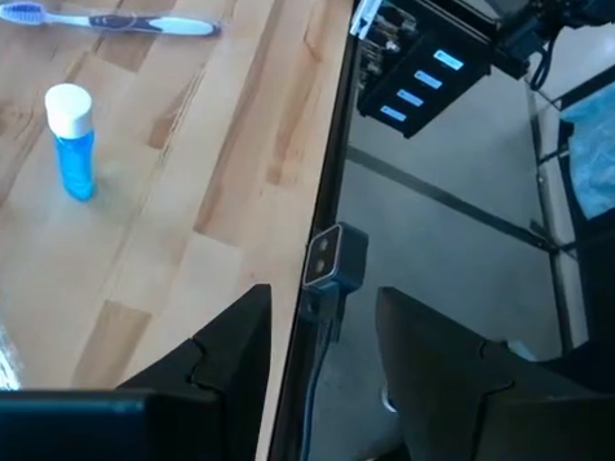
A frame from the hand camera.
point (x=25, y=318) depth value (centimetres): 24.0
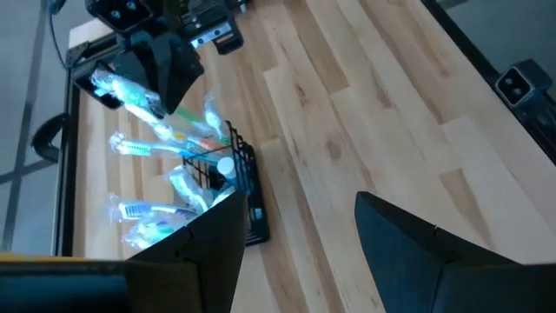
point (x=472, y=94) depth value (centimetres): 41.7
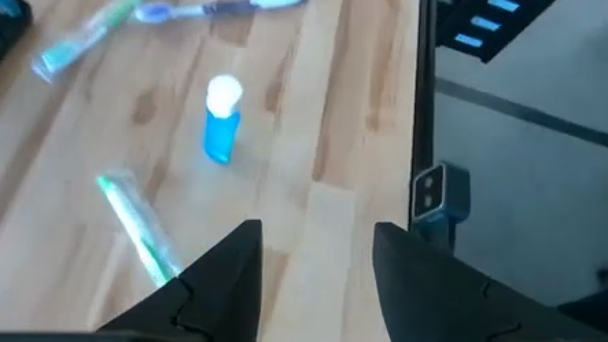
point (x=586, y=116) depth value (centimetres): 192.7
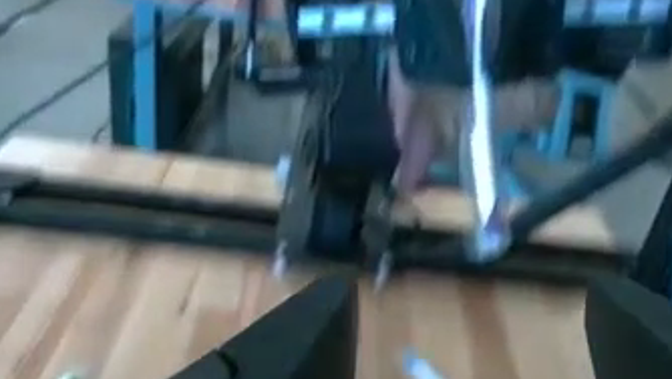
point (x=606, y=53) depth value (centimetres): 28.8
